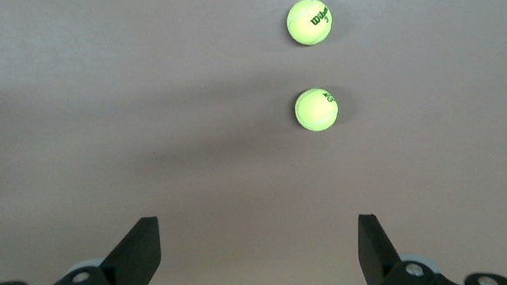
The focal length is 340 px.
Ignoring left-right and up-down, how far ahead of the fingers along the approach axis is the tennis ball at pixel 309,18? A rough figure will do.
Approximately 34 centimeters
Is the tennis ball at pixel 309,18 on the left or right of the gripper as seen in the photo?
Right
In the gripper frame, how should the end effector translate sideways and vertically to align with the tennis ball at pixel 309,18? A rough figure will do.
5 centimeters right, 14 centimeters up
